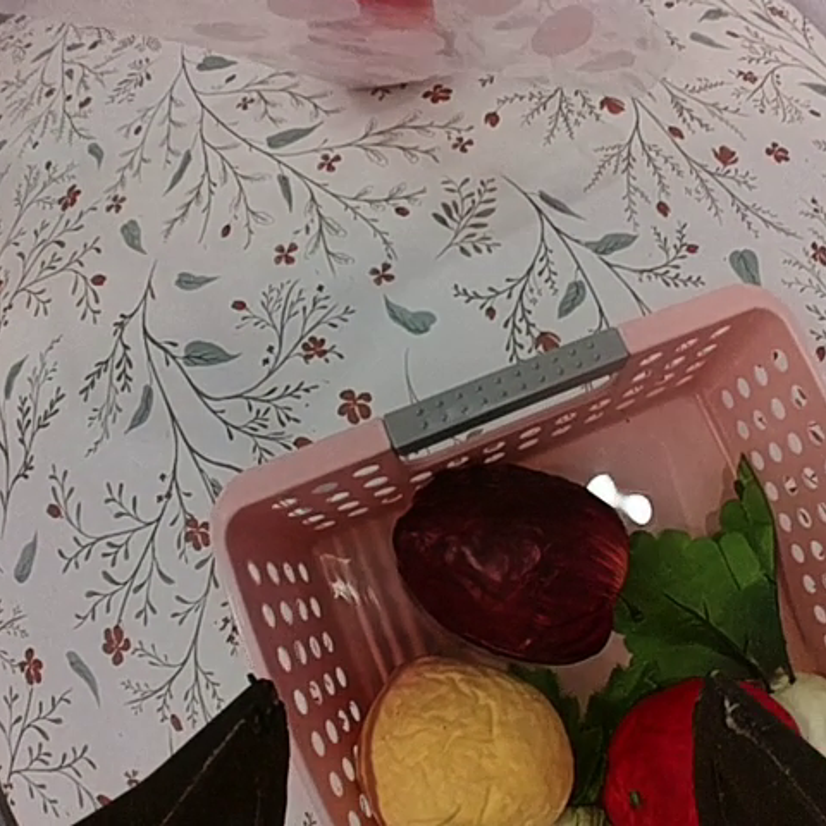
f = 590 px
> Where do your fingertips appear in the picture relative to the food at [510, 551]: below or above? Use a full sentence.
The fingertips appear below the food at [510, 551] in the picture.
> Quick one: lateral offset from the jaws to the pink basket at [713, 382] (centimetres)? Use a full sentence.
The horizontal offset in the image from the tool tip to the pink basket at [713, 382] is 10.3 centimetres to the right.
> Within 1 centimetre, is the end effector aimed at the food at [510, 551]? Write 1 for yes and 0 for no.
0
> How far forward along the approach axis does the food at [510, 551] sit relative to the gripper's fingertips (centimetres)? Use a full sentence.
Looking down the gripper's axis, the fingertips are behind the food at [510, 551] by 8.3 centimetres.
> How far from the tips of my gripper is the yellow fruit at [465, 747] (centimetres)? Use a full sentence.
The gap between the jaw tips and the yellow fruit at [465, 747] is about 8.0 centimetres.
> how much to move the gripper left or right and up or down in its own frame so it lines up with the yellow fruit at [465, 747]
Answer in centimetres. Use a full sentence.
It's 0.6 centimetres to the left and 7.1 centimetres down in the gripper's frame.
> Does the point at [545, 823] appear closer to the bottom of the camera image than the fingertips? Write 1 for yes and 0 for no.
1.
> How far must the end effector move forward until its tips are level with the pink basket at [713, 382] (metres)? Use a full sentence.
The approach-axis offset between the TCP and the pink basket at [713, 382] is 0.166 metres.
